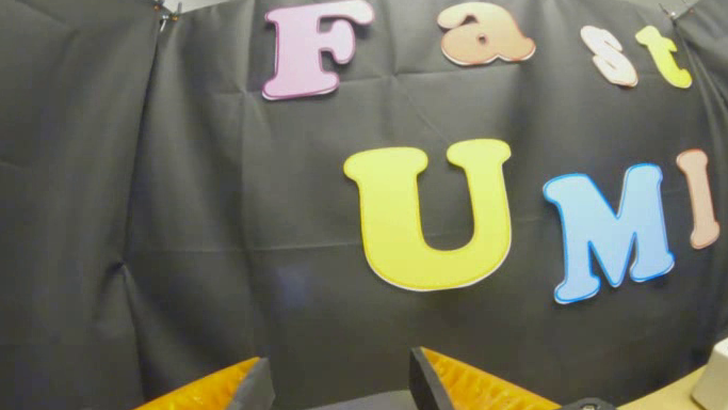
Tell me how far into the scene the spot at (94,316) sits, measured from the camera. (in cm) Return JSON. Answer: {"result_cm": 55.7}
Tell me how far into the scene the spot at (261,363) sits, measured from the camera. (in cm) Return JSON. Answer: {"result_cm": 15.0}
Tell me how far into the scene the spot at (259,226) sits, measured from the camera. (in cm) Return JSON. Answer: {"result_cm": 74.0}
